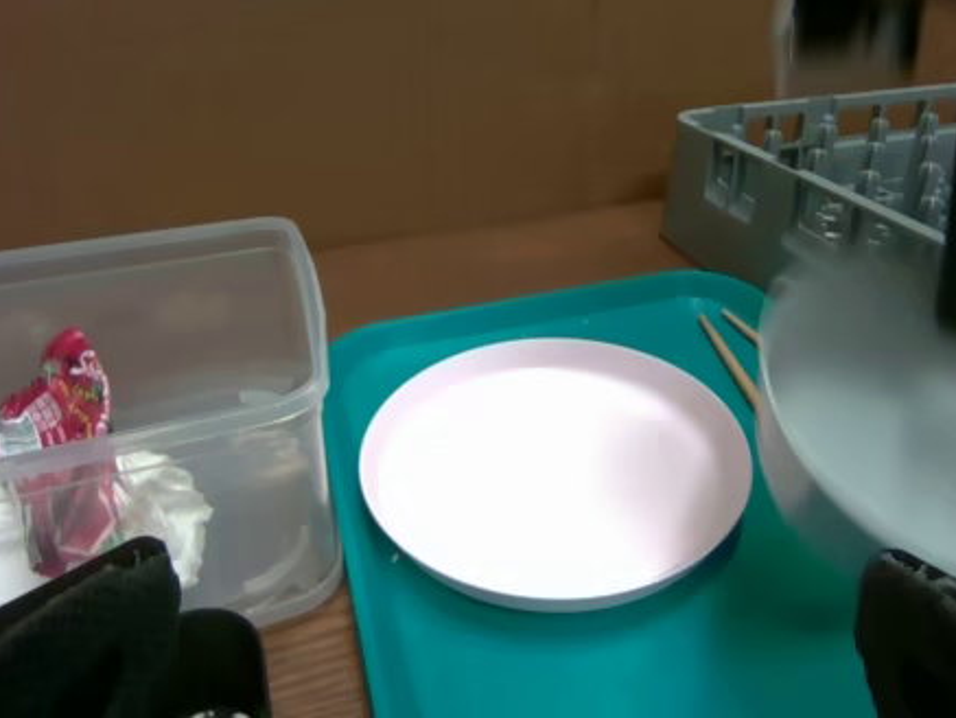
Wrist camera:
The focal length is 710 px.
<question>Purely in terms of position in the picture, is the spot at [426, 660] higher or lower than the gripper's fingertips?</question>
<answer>The spot at [426, 660] is lower in the picture.</answer>
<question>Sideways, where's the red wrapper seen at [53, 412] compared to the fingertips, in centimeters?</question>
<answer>From here, 22.0 cm left.</answer>
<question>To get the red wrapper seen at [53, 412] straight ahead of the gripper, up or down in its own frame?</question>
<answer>Shift down.</answer>
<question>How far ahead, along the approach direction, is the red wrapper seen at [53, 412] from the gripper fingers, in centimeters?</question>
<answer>About 20.8 cm, forward only.</answer>
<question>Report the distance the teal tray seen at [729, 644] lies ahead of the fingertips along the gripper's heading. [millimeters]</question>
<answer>121 mm along the approach axis.</answer>
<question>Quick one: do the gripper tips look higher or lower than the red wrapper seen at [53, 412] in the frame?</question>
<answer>The gripper tips are lower in the frame.</answer>
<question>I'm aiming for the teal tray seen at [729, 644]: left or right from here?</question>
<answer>Right, that's it.</answer>
